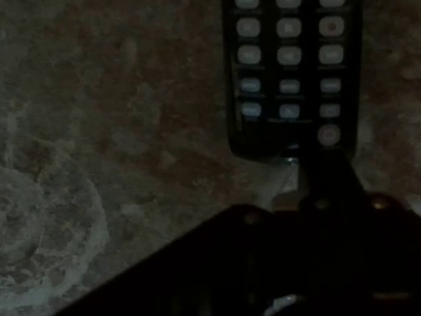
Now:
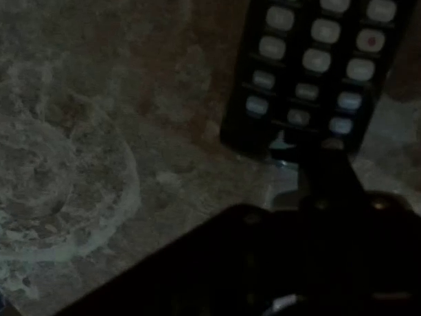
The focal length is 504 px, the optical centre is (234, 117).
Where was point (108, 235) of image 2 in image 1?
[81, 273]
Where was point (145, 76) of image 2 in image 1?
[102, 116]
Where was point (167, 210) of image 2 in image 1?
[135, 241]
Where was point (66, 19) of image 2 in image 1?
[25, 72]
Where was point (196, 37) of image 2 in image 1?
[143, 76]
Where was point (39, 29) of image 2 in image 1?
[2, 84]
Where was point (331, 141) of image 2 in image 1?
moved
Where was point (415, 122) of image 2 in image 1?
hidden
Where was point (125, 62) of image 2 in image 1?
[82, 106]
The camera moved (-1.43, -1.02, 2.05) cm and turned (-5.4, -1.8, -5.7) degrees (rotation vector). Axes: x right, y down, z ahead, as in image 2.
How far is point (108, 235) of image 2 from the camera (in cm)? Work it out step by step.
Same point in image 1: (81, 273)
Lens distortion: small
Corrected for the turn = (81, 273) rotated by (5.4, 1.8, 5.7) degrees = (89, 207)
Disparity in y = 207 - 235 = -28 px
Pixels from centre = 207 - 117 = 90 px
Depth = (focal length · move down - pixels from centre · move ahead) / disparity = (504 · (-1.02) - 90 · 2.05) / (-28) = (-514.08 - 184.5) / (-28) = -698.58 / (-28) = 24.9 cm
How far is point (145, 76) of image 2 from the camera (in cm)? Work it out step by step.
Same point in image 1: (102, 116)
Lens distortion: small
Corrected for the turn = (102, 116) rotated by (5.4, 1.8, 5.7) degrees = (121, 56)
Disparity in x = 121 - 145 = -24 px
Pixels from centre = 121 - 234 = -113 px
Depth = (focal length · move right - pixels from centre · move ahead) / disparity = (504 · (-1.43) - (-113) · 2.05) / (-24) = (-720.72 - (-231.65)) / (-24) = -489.07 / (-24) = 20.4 cm
